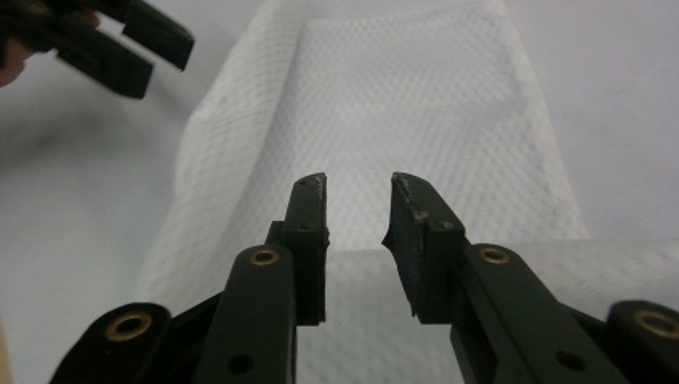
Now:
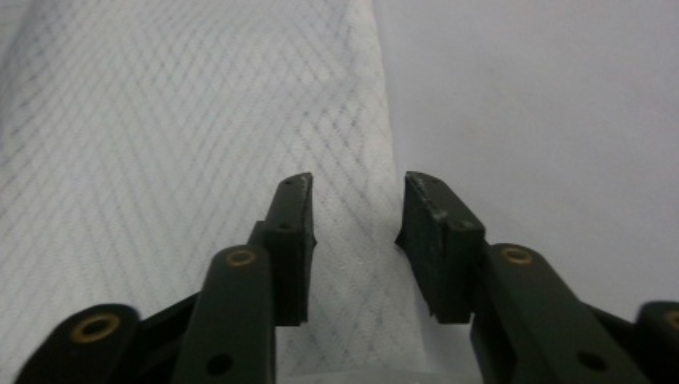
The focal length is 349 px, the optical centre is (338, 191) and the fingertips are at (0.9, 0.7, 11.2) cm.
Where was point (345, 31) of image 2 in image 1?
[509, 69]
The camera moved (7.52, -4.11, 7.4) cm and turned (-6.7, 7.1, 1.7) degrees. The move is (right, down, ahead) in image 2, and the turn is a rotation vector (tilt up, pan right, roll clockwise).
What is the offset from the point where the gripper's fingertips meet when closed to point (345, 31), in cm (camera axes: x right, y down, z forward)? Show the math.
Match in image 1: (509, 69)
Lens distortion: small
Corrected for the turn = (509, 69) rotated by (6.7, -7.1, -1.7) degrees = (461, 24)
Disparity in x = 461 − 345 = 116 px
Pixels from centre = 461 − 338 = 123 px
Depth = (focal length × move right − pixels from centre × move ahead) / disparity = (349 × 7.52 − 123 × 7.4) / 116 = (2624.48 − 910.2) / 116 = 1714.28 / 116 = 14.8 cm
Right of the camera = (x − centre x) × depth / focal length = (345 − 338) × 14.8 / 349 = 0.3 cm
Down from the camera = (y − centre y) × depth / focal length = (31 − 191) × 14.8 / 349 = -6.8 cm
From the fingertips = (right, down, depth) − fingertips = (0.3, -6.8, 14.8) − (0.9, 0.7, 11.2) = (-0.6, -7.5, 3.6) cm
Between the fingers? no
